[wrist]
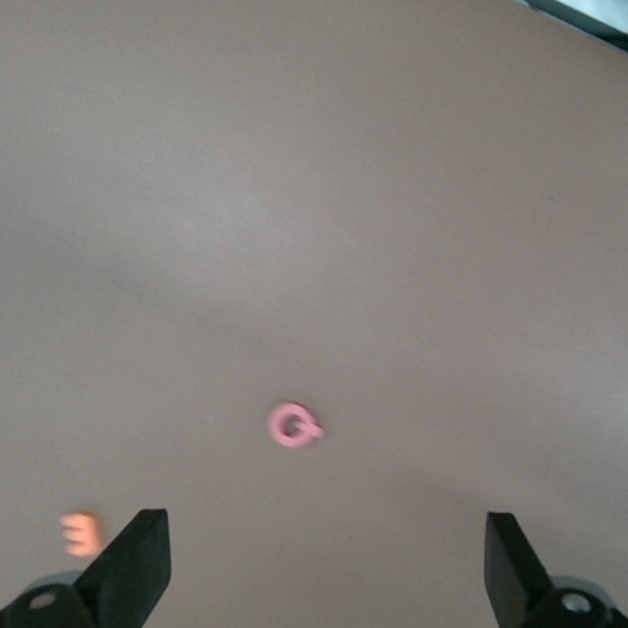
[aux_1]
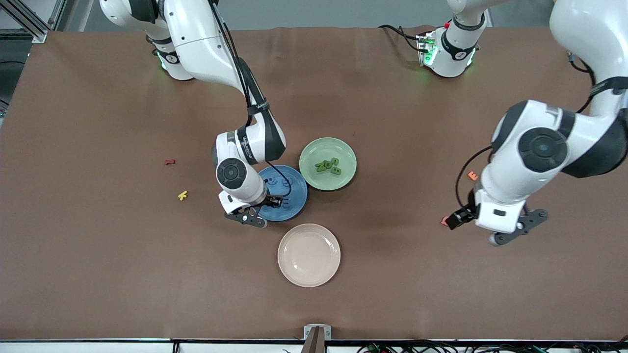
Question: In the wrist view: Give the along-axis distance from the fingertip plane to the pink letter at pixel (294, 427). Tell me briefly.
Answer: 0.248 meters.

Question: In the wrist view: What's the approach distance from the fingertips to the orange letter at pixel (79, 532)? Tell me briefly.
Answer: About 0.251 meters, forward only.

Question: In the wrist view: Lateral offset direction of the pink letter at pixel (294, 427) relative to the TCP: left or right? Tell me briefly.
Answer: My answer: left.

